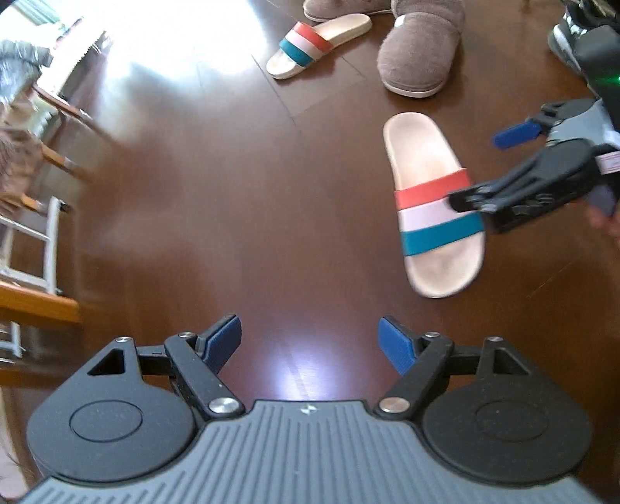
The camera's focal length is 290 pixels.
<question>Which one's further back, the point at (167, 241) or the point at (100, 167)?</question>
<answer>the point at (100, 167)</answer>
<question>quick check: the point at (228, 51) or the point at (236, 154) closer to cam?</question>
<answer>the point at (236, 154)</answer>
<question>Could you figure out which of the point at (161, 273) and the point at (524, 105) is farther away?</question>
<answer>the point at (161, 273)</answer>
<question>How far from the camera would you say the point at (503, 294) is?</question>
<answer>0.270 meters</answer>
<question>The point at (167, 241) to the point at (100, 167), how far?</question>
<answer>0.499 meters</answer>
